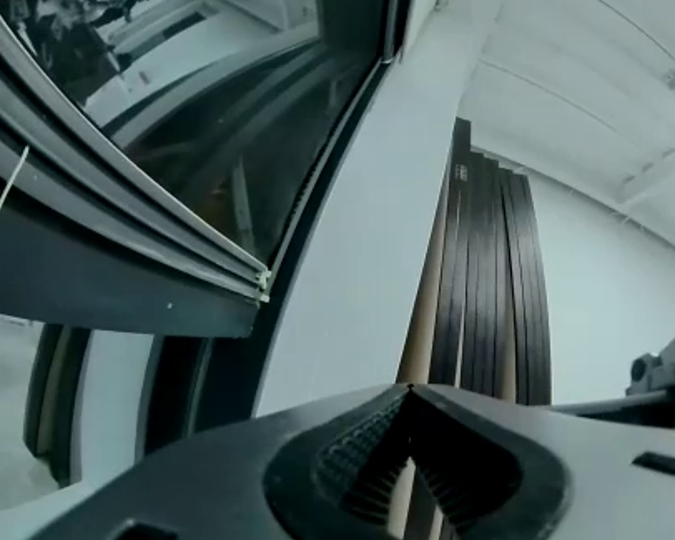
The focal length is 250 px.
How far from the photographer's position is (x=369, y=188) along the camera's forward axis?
0.575 meters

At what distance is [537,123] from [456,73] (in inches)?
57.84

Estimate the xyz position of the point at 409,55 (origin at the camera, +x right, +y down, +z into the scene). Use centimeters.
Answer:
(21.8, -78.9, 71.6)

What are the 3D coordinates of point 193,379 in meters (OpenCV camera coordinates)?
(-0.293, 0.214, 0.474)

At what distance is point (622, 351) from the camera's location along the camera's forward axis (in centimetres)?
122.9

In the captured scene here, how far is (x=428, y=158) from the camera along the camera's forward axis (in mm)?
590

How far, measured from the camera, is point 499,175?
0.762 m

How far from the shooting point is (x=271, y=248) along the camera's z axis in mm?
480

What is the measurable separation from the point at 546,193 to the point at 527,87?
98.2cm

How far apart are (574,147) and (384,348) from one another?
95.72 inches

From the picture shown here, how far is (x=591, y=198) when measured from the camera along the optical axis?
164.4 cm

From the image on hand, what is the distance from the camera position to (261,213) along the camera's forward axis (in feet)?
1.382

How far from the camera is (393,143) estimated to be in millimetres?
606

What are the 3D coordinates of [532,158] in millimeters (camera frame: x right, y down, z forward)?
(1728, -1042, 1702)

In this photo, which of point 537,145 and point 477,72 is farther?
point 537,145

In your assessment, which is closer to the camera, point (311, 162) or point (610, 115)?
point (311, 162)

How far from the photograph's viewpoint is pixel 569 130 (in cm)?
129.8

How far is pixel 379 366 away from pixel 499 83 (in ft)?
6.789

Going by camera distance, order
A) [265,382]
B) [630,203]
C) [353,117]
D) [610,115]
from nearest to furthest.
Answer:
[265,382] < [353,117] < [610,115] < [630,203]

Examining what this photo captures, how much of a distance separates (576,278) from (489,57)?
6.157ft

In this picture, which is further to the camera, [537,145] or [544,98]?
[537,145]

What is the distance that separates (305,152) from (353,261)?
0.803 feet

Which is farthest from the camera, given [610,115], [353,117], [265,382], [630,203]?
[630,203]
